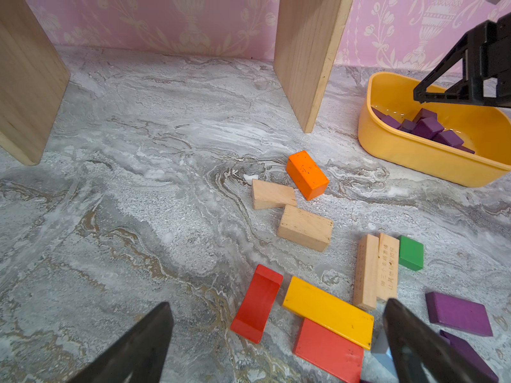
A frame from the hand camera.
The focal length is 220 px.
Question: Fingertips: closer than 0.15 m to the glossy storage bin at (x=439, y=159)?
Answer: No

